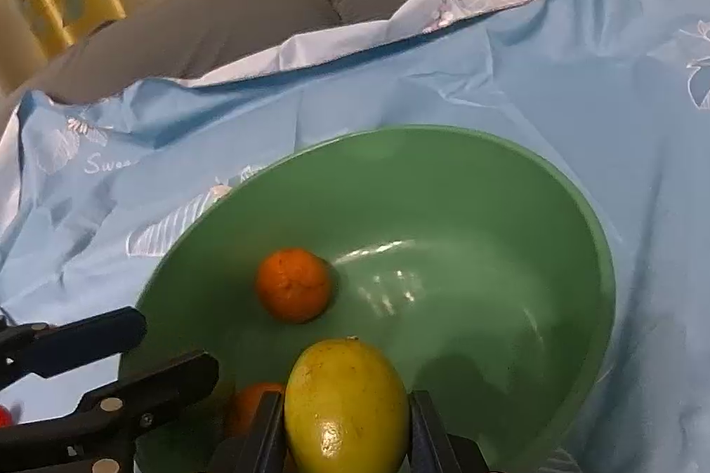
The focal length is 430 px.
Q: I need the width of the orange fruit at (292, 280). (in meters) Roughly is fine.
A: 0.04
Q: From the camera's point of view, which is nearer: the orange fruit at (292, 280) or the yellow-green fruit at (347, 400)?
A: yellow-green fruit
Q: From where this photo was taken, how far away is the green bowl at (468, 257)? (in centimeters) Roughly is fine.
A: 23
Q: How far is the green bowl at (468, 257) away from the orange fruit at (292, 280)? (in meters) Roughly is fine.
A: 0.10
